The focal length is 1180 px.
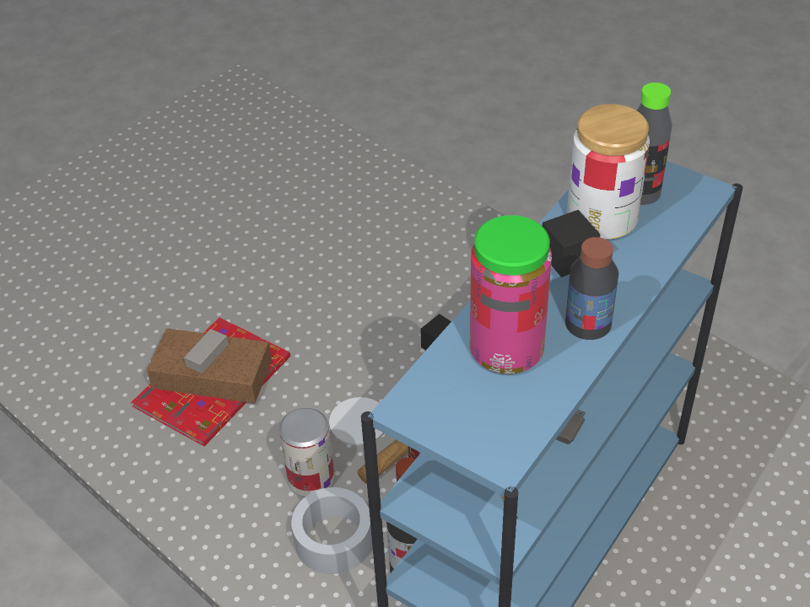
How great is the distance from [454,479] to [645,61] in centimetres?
267.0

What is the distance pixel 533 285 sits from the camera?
3.517 ft

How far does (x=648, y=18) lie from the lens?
12.551 feet

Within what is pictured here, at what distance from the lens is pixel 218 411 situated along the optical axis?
1.734 metres

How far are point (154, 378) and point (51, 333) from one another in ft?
0.761

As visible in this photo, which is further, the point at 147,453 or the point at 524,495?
the point at 147,453

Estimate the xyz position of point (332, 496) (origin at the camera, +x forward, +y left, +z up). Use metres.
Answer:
(1.579, 0.098, -0.258)

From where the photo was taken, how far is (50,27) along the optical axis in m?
3.895

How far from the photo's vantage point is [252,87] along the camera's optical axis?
7.599 ft

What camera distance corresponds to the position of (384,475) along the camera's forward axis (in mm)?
1659

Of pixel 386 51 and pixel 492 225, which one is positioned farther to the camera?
pixel 386 51

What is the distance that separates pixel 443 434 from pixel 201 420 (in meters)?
0.700

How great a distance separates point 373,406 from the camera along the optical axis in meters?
1.740

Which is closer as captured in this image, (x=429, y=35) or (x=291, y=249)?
(x=291, y=249)

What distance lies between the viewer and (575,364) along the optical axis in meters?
1.166

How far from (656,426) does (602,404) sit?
0.670 ft

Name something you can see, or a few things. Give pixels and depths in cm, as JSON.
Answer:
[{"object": "box", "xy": [221, 376], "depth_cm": 172.5}]

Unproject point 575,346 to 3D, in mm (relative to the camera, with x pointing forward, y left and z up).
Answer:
(1183, -170, -44)
